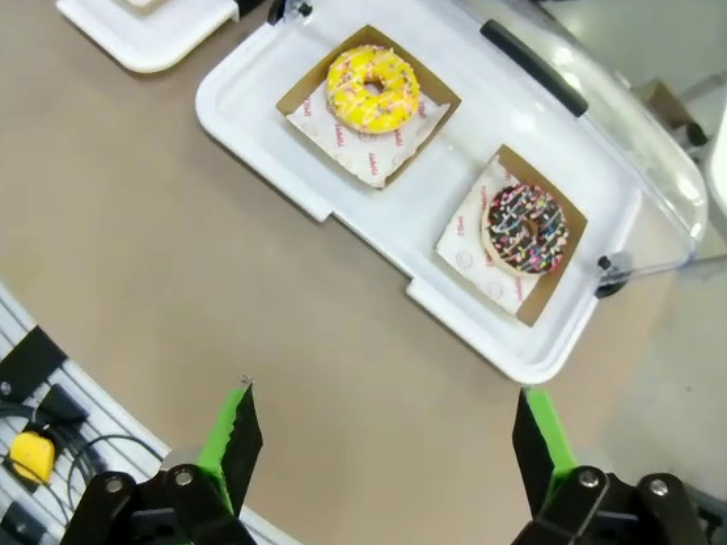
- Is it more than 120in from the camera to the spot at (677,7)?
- no
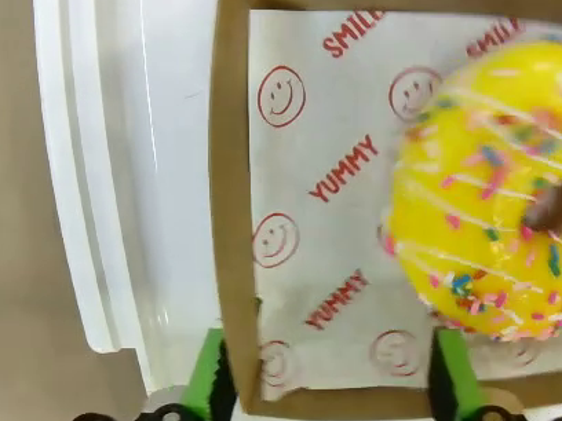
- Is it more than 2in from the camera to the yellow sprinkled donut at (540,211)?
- yes
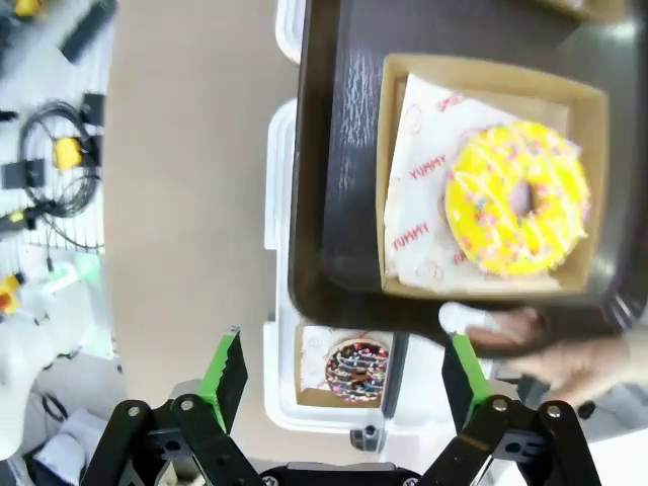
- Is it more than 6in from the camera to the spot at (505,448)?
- no
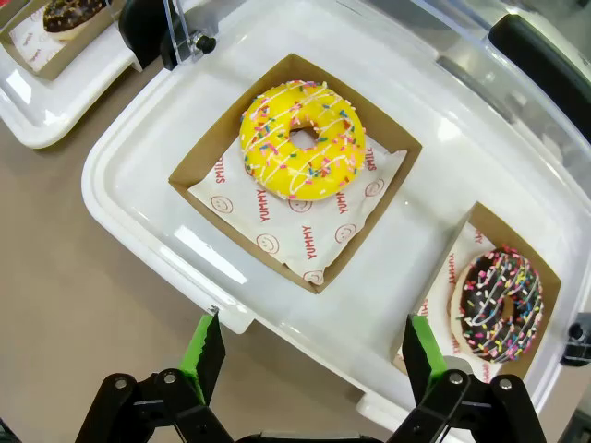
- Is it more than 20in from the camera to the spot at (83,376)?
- no
